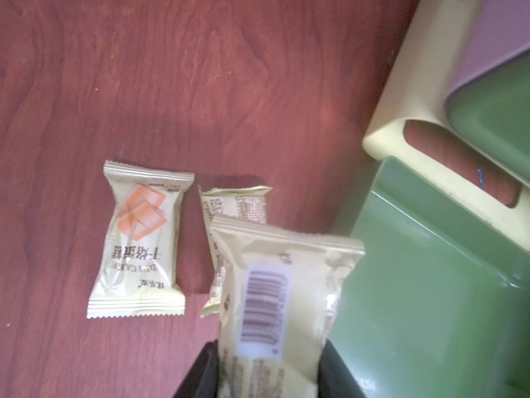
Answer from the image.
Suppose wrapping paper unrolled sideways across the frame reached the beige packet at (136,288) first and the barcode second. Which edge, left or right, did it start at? Left
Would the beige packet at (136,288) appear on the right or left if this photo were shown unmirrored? Left
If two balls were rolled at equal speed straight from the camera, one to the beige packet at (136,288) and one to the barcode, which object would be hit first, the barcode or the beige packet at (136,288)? The barcode
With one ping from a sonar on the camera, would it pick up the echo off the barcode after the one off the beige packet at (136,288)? No
